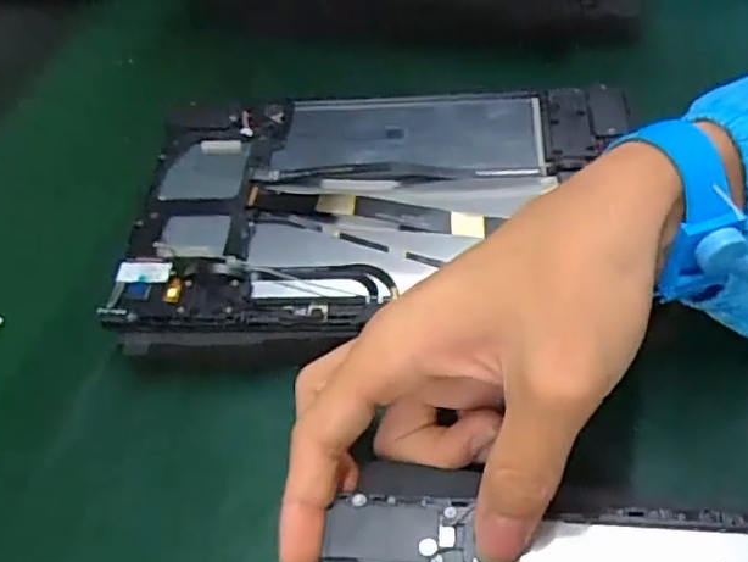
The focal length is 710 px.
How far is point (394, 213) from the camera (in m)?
0.333
